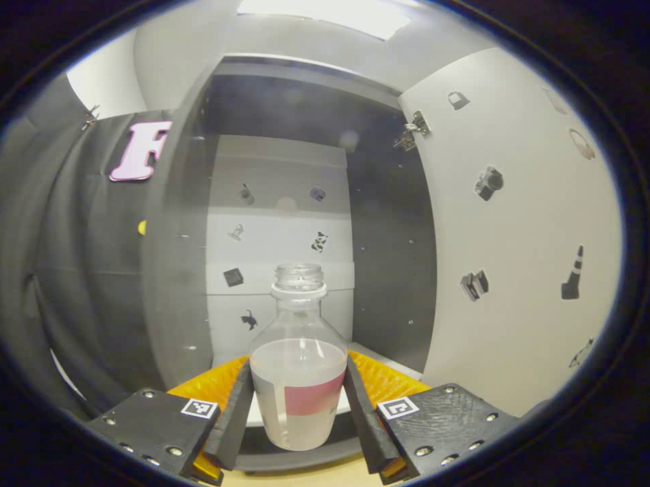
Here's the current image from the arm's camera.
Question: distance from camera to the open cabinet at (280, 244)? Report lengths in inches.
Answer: Approximately 20.2 in.

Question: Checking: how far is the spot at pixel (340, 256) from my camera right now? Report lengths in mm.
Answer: I'd estimate 575 mm.

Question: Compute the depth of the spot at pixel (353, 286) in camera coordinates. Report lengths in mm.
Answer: Looks like 575 mm.

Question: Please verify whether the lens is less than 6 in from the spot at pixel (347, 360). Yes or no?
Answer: yes

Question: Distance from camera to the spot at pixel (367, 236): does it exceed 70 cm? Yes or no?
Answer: no

